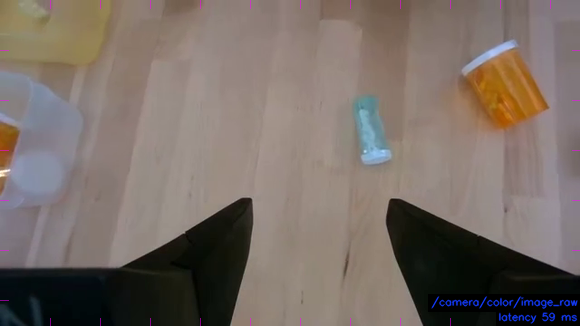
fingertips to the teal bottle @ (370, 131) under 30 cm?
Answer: Yes.
